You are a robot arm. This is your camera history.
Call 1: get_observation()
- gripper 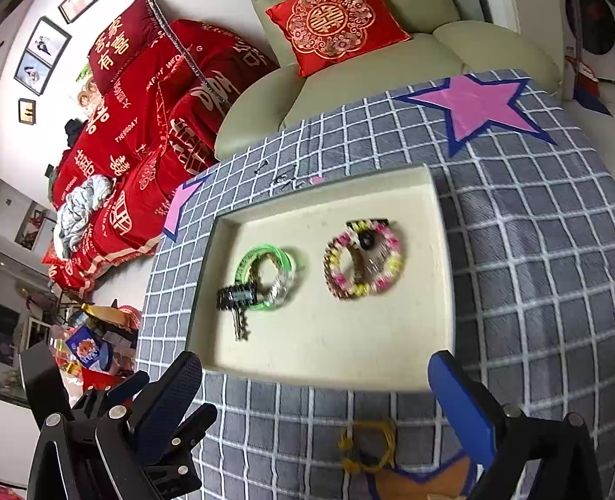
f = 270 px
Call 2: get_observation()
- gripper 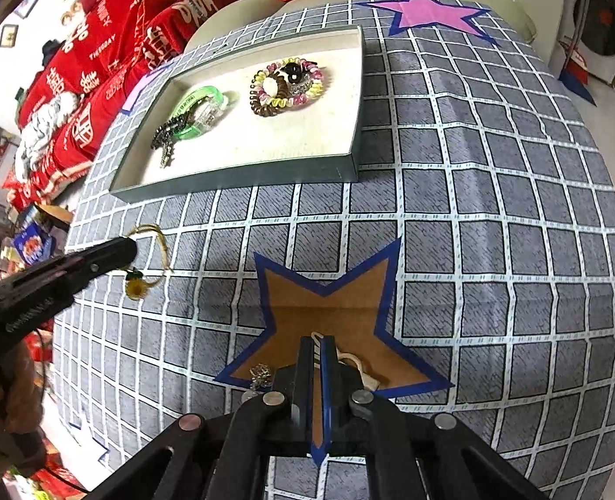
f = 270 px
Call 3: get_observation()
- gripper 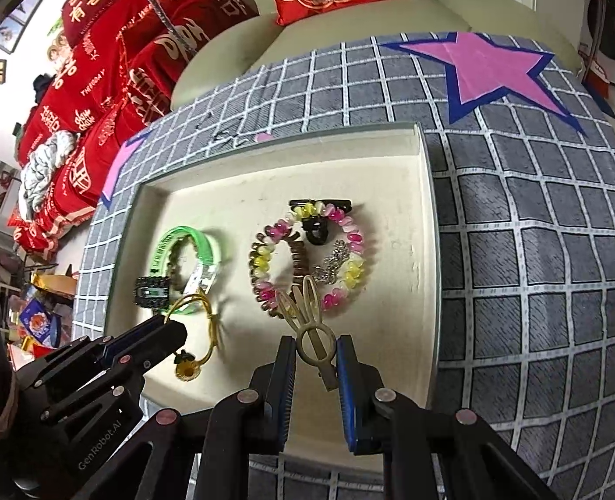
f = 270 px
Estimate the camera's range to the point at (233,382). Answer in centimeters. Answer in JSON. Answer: {"result_cm": 17.6}
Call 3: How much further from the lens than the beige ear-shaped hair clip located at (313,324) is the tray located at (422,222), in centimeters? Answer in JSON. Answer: {"result_cm": 4.0}
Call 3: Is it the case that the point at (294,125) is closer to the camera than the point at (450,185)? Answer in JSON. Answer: {"result": false}
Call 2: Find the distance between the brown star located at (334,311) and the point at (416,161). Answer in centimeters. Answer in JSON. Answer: {"result_cm": 13.0}
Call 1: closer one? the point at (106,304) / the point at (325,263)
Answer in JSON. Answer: {"result": "point at (325,263)"}
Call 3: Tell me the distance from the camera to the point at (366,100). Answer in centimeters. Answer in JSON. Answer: {"result_cm": 22.3}
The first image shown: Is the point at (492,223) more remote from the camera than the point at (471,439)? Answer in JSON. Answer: {"result": true}
